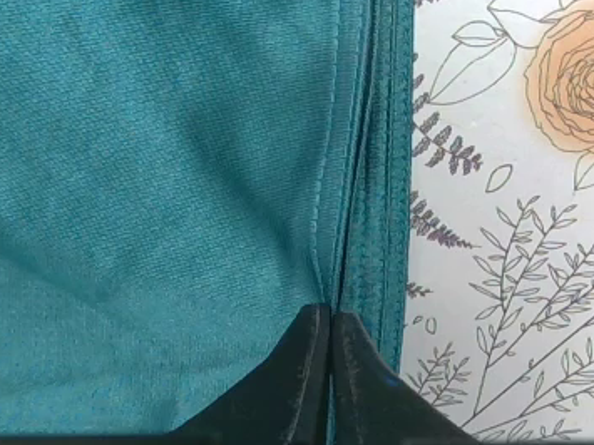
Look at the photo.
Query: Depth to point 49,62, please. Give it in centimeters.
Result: 17.5 cm
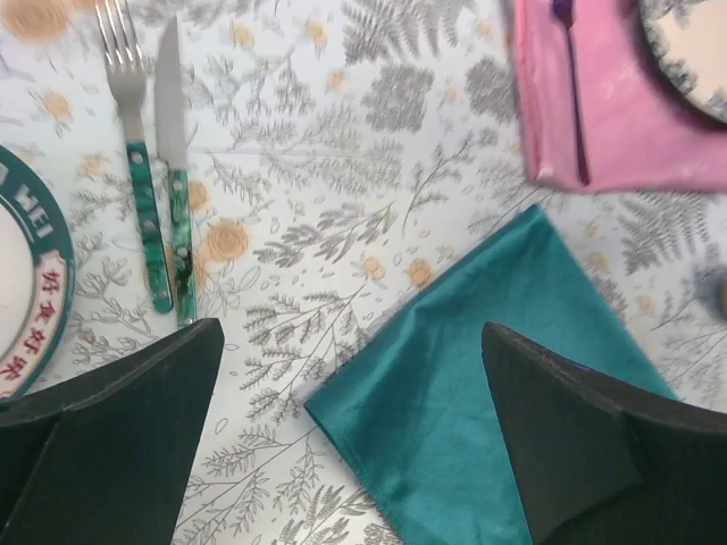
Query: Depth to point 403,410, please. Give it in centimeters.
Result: 31.1 cm
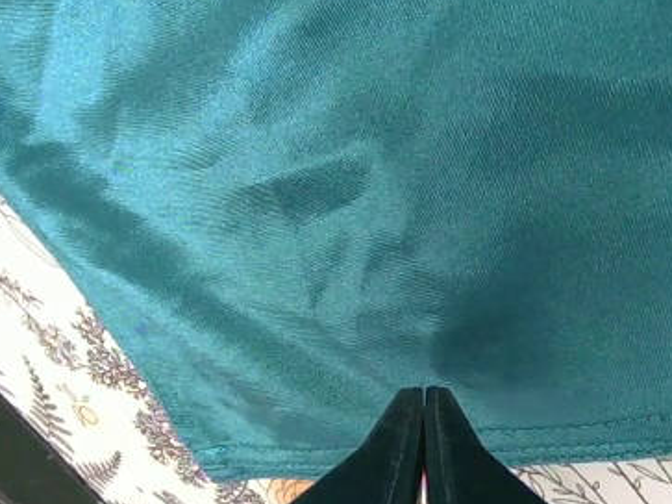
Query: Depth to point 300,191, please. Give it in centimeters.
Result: 15.2 cm
